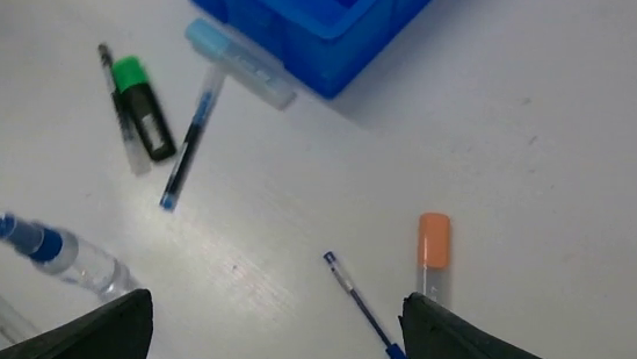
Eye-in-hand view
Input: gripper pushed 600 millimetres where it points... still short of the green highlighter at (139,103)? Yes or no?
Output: no
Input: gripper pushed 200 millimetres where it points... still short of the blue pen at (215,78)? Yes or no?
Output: yes
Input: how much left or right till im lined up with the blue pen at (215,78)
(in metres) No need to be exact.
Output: left by 0.07 metres
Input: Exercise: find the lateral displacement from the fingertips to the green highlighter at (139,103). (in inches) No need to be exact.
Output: left by 5 inches
